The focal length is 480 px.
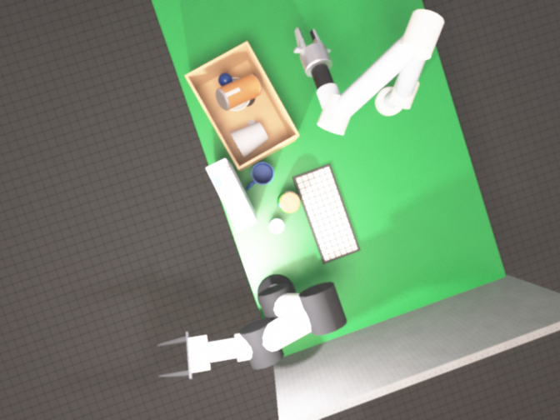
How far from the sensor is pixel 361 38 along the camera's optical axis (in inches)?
60.01

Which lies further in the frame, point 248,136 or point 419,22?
point 248,136

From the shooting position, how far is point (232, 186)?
122.1cm

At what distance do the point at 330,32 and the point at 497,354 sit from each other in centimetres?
201.5

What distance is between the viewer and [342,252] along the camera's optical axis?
153.8 cm

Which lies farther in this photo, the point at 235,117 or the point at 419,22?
the point at 235,117

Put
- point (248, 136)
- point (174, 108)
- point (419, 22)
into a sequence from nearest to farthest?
point (419, 22)
point (248, 136)
point (174, 108)

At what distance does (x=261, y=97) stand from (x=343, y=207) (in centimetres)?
44.1

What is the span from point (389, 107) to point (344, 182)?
0.909ft

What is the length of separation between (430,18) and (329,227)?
0.75m

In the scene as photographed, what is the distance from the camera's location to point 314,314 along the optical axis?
3.832 feet

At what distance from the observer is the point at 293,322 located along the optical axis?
1.21 m

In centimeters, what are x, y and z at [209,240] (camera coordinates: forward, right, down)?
(246.8, -36.3, 15.7)

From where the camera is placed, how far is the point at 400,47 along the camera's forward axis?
3.192ft

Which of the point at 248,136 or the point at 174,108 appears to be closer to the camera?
the point at 248,136

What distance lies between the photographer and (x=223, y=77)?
1397 mm

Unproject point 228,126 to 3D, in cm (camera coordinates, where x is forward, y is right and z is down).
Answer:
(151.3, -16.2, -26.5)

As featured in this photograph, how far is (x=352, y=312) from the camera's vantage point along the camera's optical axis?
5.142 feet

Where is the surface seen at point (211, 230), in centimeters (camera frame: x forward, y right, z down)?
(246.6, -35.4, 10.5)

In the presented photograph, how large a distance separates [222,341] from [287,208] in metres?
0.42

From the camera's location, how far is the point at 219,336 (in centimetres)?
249.5

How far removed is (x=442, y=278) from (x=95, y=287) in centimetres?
172.6

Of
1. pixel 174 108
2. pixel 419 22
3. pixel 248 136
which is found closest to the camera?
pixel 419 22
